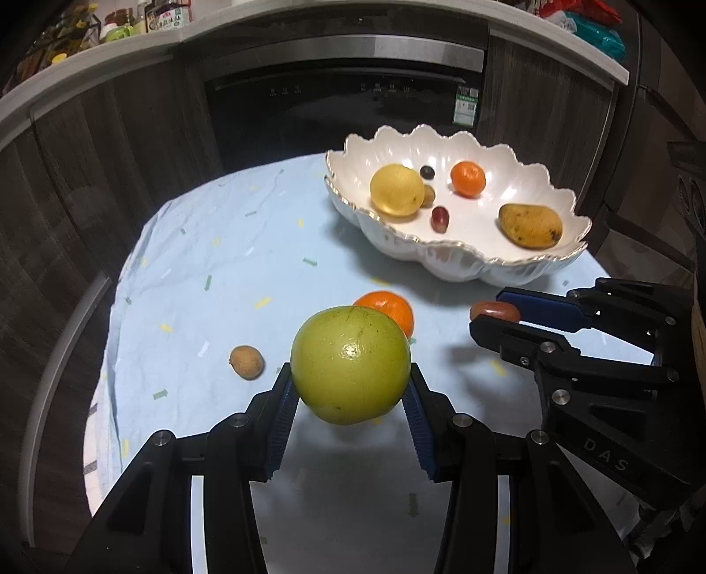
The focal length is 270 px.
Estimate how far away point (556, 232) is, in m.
0.21
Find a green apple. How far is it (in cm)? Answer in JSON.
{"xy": [350, 364], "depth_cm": 8.6}
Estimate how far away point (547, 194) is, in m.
0.25
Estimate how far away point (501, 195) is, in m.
0.30
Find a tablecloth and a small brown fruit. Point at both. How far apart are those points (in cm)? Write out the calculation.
Tablecloth: at (198, 230), depth ≈ 28.2 cm
Small brown fruit: at (247, 361), depth ≈ 16.6 cm
Offset in the image plane ≈ 17.0 cm
Depth offset = 28.2 - 16.6 = 11.6 cm
Straight-line distance = √(offset in the image plane² + depth offset²) = √(17.0² + 11.6²) = 20.6 cm
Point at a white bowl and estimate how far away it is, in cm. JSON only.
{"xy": [463, 261], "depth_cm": 16.2}
